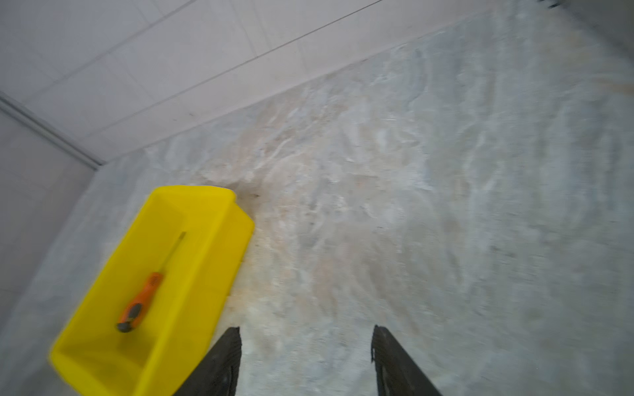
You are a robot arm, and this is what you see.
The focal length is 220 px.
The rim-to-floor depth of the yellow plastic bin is 72 mm.
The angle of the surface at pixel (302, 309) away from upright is 90°.
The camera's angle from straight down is 40°.
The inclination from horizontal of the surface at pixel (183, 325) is 89°.
